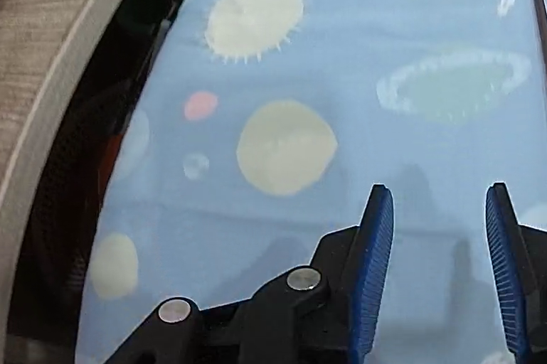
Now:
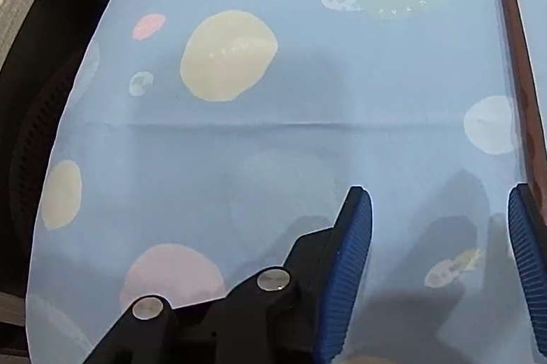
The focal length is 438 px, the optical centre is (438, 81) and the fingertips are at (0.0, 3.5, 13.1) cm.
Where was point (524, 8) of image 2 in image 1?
out of view
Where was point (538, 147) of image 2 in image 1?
out of view
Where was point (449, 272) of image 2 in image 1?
[498, 363]
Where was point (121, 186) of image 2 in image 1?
[180, 269]
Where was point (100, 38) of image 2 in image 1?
[148, 109]
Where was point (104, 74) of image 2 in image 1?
[155, 150]
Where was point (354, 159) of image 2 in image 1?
[410, 261]
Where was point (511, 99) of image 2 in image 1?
out of view
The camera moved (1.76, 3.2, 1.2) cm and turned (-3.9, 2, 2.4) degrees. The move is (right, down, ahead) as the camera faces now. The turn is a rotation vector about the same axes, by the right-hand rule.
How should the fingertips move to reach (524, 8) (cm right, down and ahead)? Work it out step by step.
In image 1: out of view, so can't triangulate
Depth ≈ 18.7 cm
Right of the camera ≈ 3.8 cm
Down from the camera ≈ -3.2 cm
From the fingertips = (right, down, depth) - fingertips = (3.8, -3.2, 18.7) - (0.0, 3.5, 13.1) = (3.8, -6.7, 5.6) cm
Would closing now pinch that exact spot? no
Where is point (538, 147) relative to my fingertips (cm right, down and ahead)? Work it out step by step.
In image 1: out of view, so can't triangulate
Depth ≈ 15.3 cm
Right of the camera = (x - centre x) · depth / focal length = (538 - 438) · 15.3 / 438 = 3.5 cm
Down from the camera = (y - centre y) · depth / focal length = (147 - 81) · 15.3 / 438 = 2.3 cm
From the fingertips = (right, down, depth) - fingertips = (3.5, 2.3, 15.3) - (0.0, 3.5, 13.1) = (3.5, -1.2, 2.2) cm
Would closing now pinch that exact spot? no
